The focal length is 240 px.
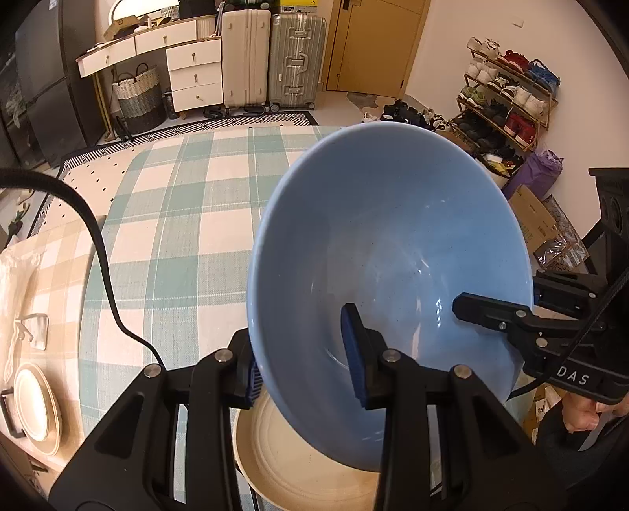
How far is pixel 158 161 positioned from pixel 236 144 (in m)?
0.217

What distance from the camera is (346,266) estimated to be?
16.8 centimetres

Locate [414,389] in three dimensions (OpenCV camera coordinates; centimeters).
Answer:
(3.4, 4.6, 6.2)

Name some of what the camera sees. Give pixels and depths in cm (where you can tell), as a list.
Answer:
- large blue bowl [393, 275]: 18.1 cm
- black cable [98, 252]
- green checked tablecloth [177, 220]: 41.6 cm
- shoe rack [507, 102]
- basket [140, 98]: 132.6 cm
- cream bowl [299, 468]

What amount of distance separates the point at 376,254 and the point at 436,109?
2.806m

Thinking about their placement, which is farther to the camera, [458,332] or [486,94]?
[486,94]

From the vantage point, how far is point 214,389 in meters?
0.063

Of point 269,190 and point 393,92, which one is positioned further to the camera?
point 393,92

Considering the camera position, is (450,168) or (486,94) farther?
(486,94)

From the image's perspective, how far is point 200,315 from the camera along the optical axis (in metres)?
0.322

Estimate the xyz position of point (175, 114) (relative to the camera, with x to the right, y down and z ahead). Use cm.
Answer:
(-118.8, -117.3, 169.0)

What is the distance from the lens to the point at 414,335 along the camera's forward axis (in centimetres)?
17.0

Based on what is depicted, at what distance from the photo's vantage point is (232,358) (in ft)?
0.260

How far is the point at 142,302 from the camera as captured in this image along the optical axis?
0.315 metres

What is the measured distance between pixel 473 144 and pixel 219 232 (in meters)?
2.155

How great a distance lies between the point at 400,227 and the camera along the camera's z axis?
0.180m

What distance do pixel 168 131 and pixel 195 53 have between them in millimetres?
691

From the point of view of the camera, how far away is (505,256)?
0.471 feet
